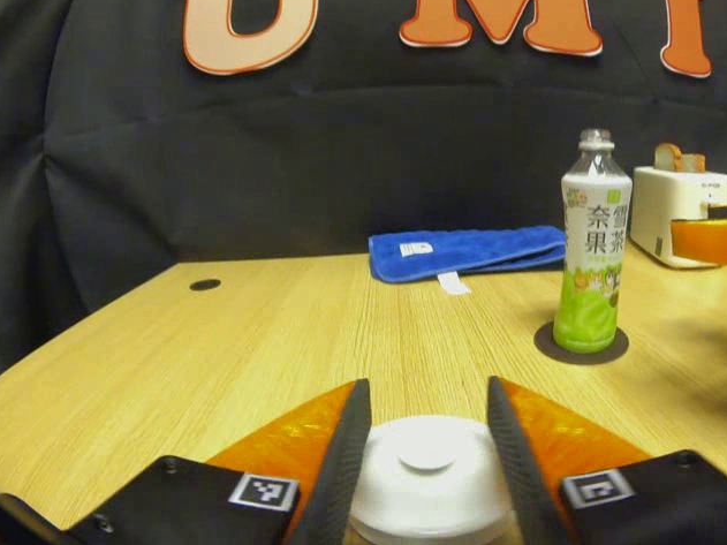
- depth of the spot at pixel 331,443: 0.107 m.
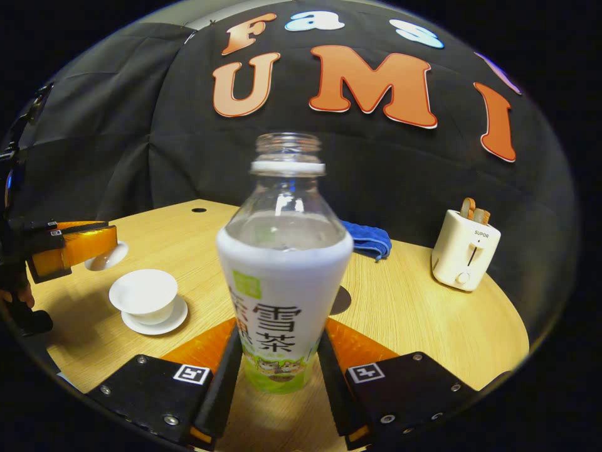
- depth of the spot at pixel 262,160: 0.074 m.
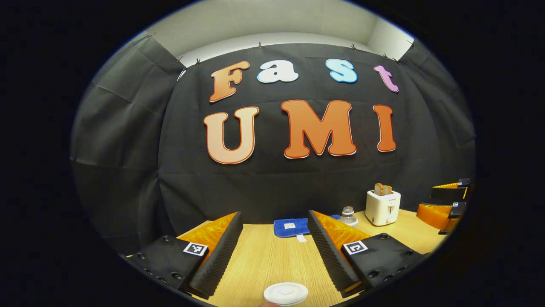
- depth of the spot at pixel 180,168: 0.626 m.
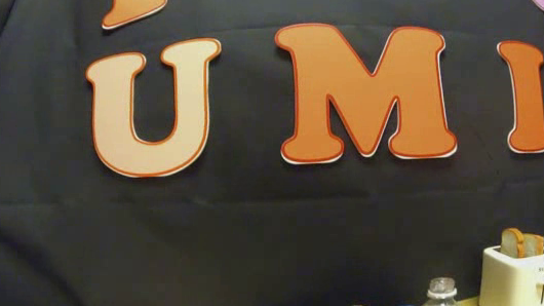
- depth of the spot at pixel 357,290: 0.580 m.
